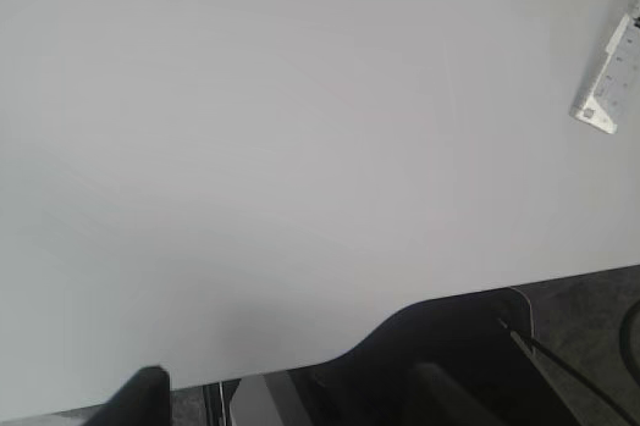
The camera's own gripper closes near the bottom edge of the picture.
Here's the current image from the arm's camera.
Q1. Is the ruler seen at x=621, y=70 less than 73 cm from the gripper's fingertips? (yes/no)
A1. yes

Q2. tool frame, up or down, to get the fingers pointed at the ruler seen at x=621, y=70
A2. up

